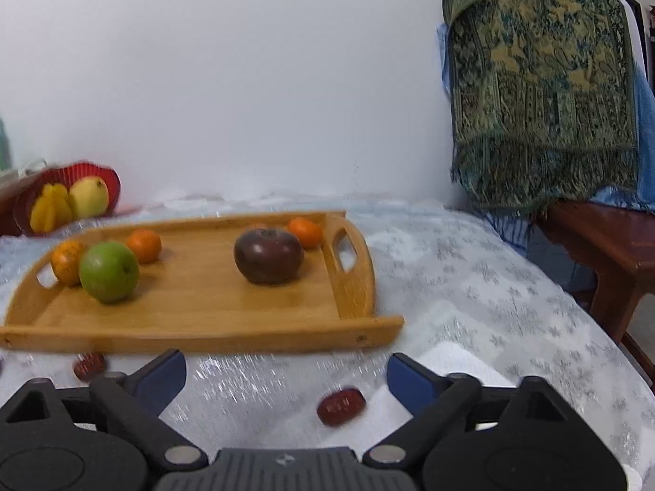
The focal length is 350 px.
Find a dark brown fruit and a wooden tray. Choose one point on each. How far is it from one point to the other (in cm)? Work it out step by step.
Dark brown fruit: at (268, 255), depth ~ 31.2 cm
Wooden tray: at (192, 302), depth ~ 31.4 cm
Offset across the image ~ 8.2 cm
Depth offset = 31.4 - 31.2 = 0.2 cm
Total distance = sqrt(offset across the image**2 + depth offset**2) = sqrt(8.2**2 + 0.2**2) = 8.2 cm
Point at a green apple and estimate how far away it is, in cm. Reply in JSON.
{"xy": [108, 268], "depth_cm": 29.0}
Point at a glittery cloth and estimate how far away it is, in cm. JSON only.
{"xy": [446, 272], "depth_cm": 36.1}
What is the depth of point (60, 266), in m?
0.323
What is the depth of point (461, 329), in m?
0.272
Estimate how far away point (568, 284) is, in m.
0.746
